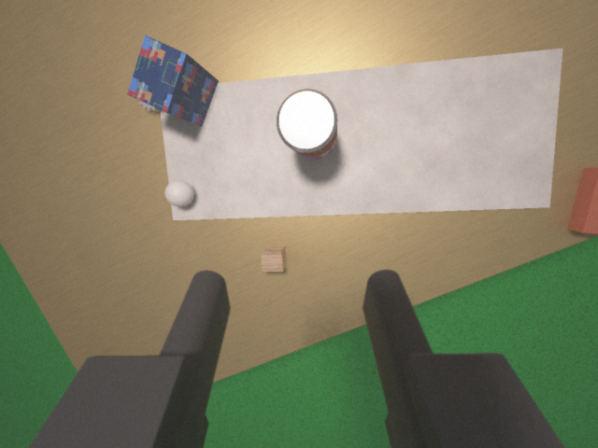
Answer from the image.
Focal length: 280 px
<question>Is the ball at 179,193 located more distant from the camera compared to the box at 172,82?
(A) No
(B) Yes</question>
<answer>B</answer>
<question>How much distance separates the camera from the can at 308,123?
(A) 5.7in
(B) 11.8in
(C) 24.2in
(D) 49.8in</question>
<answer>B</answer>
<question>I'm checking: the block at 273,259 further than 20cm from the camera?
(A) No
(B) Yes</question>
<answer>B</answer>
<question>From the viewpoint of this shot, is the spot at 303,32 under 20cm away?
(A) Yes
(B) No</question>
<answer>B</answer>
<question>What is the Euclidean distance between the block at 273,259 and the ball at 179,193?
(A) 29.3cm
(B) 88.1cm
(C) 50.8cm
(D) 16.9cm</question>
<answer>D</answer>
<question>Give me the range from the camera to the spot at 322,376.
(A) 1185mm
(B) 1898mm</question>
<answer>A</answer>
